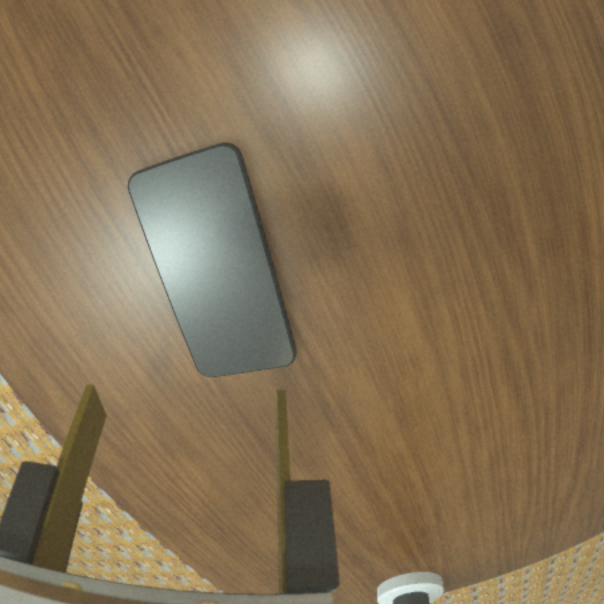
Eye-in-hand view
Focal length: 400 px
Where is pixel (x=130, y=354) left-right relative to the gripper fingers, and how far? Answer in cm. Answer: left: 6.9 centimetres
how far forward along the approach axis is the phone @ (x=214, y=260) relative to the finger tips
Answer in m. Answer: ~0.113 metres
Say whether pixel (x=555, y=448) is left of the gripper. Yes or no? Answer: no
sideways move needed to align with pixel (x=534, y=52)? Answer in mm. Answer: right: 189 millimetres
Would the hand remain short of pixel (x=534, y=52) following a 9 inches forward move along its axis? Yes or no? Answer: no
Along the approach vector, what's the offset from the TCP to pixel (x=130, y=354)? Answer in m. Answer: ~0.115 metres
